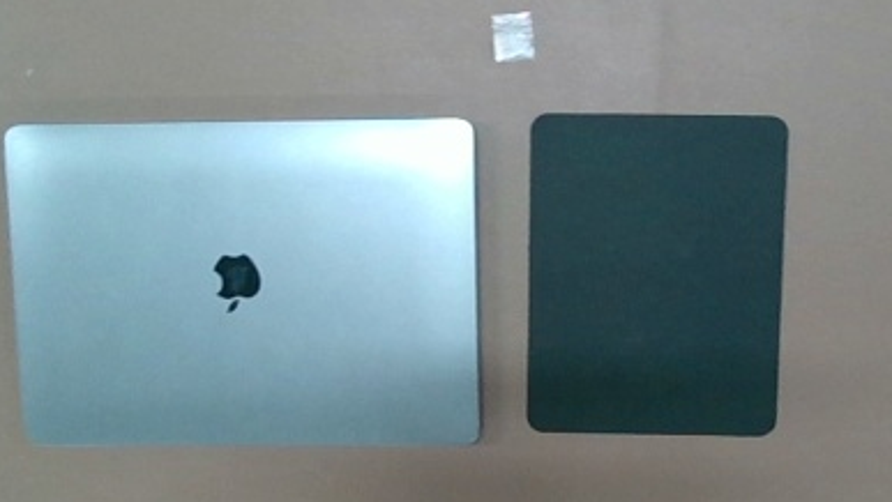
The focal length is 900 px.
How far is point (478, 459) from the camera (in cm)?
59.5
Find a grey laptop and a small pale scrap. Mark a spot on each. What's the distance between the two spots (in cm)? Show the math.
Grey laptop: pixel (231, 282), depth: about 57.8 cm
Small pale scrap: pixel (512, 28), depth: about 56.5 cm
Gap in the image plane: about 24.3 cm
Depth gap = 57.8 - 56.5 = 1.3 cm
Straight-line distance = sqrt(gap in the image plane^2 + depth gap^2) = sqrt(24.3^2 + 1.3^2) = 24.3 cm
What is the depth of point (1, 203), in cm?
58.7
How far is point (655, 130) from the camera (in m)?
0.568
